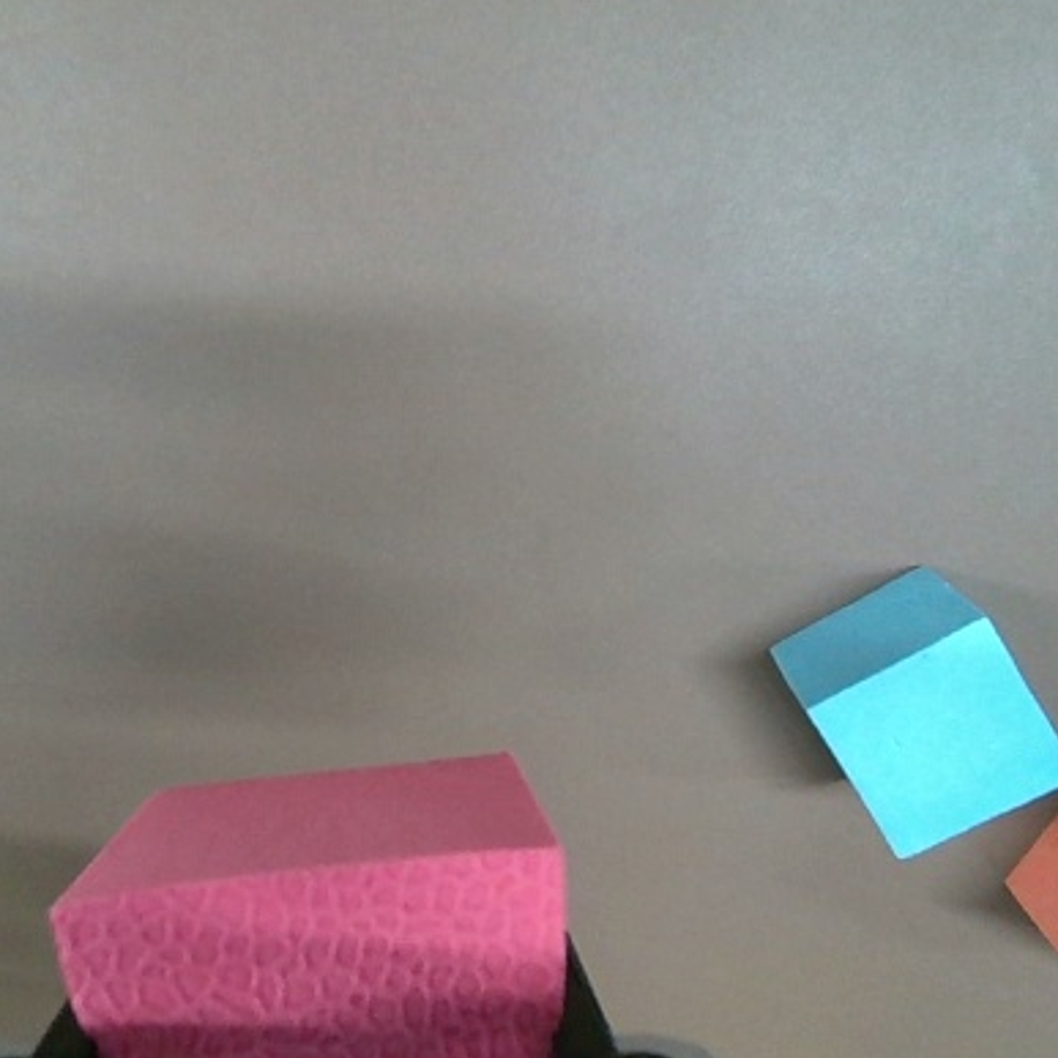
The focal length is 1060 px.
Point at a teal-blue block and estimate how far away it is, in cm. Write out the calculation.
Pixel: (917, 698)
Opposite edges: (859, 601), (987, 818)
Apparent size = sqrt((987 - 859)^2 + (818 - 601)^2) = 252 px
Actual size ≈ 7.8 cm
Depth = focal length * actual size / apparent size = 1060 * 7.8 / 252 = 32.8 cm
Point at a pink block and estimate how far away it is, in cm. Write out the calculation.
Pixel: (310, 963)
Opposite edges: (95, 1038), (563, 988)
Apparent size = sqrt((563 - 95)^2 + (1038 - 988)^2) = 471 px
Actual size ≈ 5.7 cm
Depth = focal length * actual size / apparent size = 1060 * 5.7 / 471 = 12.8 cm
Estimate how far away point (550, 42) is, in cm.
32.9
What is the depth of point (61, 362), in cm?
38.1
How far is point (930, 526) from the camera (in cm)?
35.5
